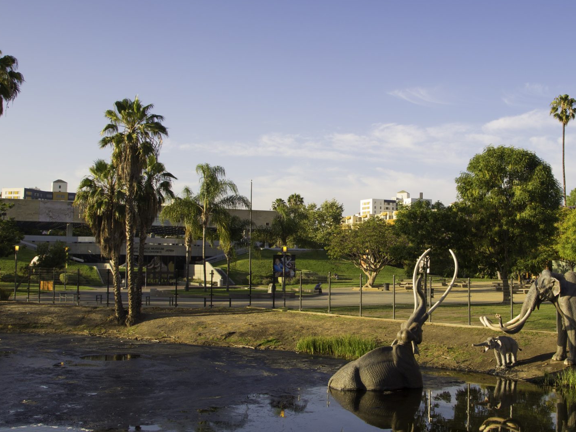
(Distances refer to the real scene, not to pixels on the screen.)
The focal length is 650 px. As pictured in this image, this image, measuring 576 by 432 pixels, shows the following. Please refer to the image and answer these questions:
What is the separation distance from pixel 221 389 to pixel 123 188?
19.0m

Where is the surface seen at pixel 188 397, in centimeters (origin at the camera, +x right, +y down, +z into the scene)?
(-246, 455, 1683)

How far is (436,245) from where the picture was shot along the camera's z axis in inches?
1404

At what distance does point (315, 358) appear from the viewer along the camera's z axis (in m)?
23.5

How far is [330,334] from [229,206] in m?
45.5

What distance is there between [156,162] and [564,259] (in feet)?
140

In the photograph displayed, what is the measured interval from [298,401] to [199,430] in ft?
10.8

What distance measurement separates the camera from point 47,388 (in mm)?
18399

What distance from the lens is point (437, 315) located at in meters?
29.5

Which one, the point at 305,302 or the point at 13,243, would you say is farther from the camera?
the point at 13,243

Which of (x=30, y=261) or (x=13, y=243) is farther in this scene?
(x=30, y=261)

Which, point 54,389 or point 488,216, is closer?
point 54,389

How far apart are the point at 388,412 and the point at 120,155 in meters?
21.2

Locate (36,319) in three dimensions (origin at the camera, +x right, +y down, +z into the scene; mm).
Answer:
(-12409, 5159, 34283)

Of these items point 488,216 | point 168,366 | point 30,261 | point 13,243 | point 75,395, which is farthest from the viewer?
point 30,261

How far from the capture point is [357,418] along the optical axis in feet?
46.2

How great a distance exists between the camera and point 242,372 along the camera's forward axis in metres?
20.6

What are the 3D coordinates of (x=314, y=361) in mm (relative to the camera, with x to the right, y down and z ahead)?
(956, 5038, 22630)

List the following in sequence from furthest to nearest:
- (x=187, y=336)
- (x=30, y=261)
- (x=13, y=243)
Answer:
(x=30, y=261)
(x=13, y=243)
(x=187, y=336)

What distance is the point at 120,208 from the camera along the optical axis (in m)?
37.7

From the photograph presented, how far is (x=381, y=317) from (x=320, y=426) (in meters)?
15.8

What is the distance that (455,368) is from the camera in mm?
20222

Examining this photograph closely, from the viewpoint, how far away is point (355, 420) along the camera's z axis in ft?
45.6
